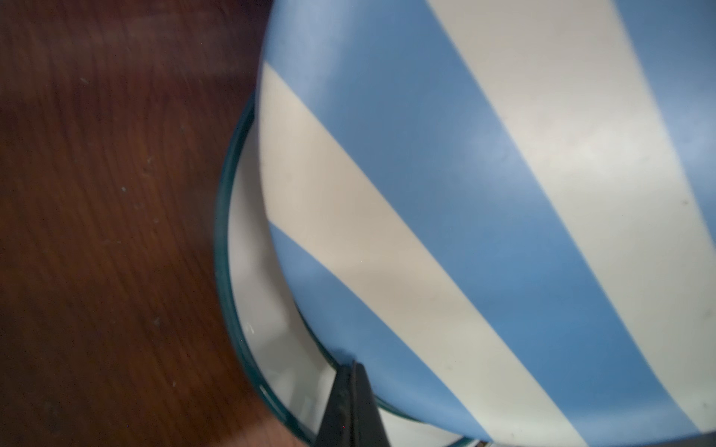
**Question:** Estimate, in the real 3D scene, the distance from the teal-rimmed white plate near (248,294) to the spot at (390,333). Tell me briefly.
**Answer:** Somewhere around 5.4 centimetres.

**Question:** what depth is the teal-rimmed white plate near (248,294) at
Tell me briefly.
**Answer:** 9.4 centimetres from the camera.

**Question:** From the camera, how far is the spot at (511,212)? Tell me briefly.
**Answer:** Maybe 6.8 centimetres.

